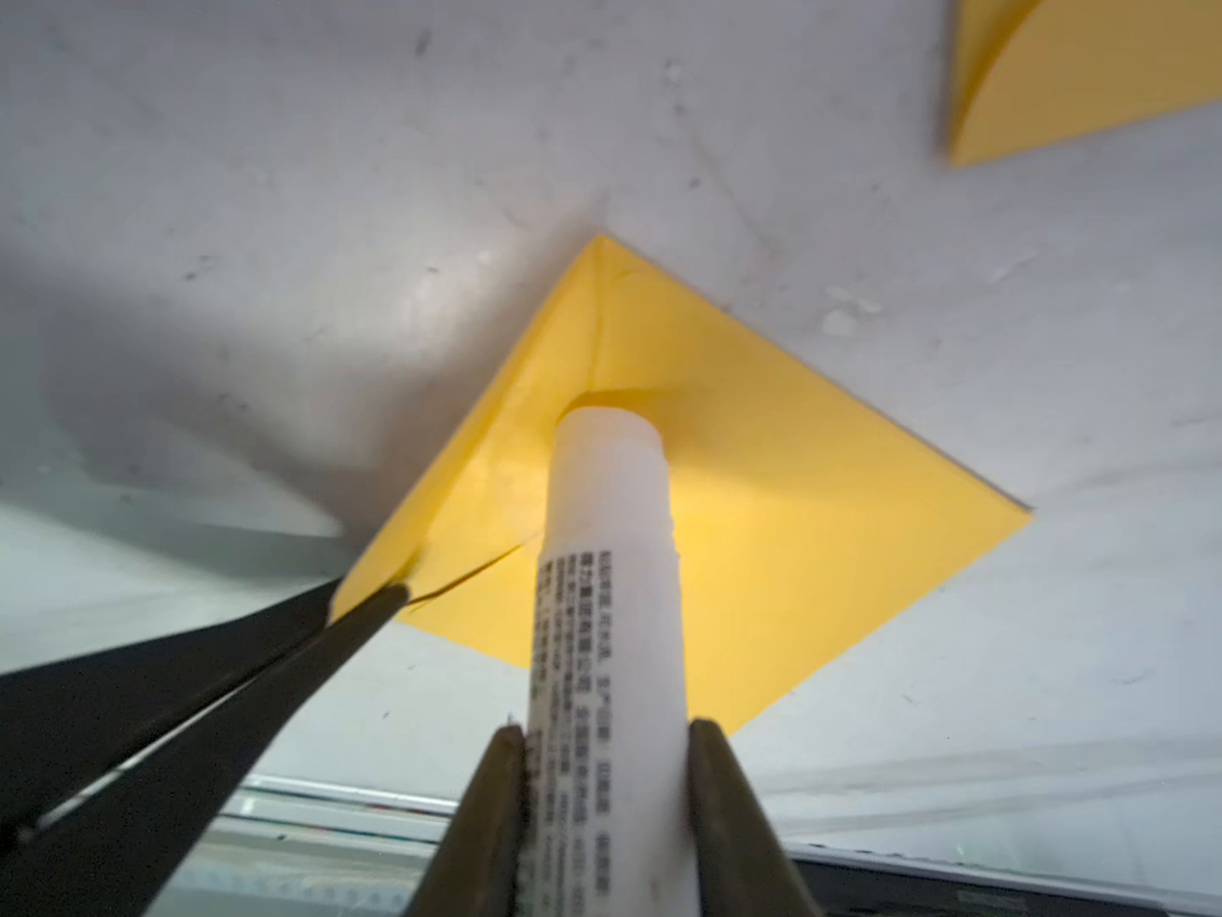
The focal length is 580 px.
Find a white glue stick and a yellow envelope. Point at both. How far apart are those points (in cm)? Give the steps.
White glue stick: at (608, 857), depth ≈ 7.0 cm
Yellow envelope: at (829, 519), depth ≈ 12.7 cm
Difference across the image ≈ 5.8 cm
Depth difference = 12.7 - 7.0 = 5.7 cm
Straight-line distance = √(difference across the image² + depth difference²) = √(5.8² + 5.7²) = 8.1 cm
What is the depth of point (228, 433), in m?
0.119
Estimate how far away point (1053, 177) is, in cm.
8.6
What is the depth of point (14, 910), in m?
0.074
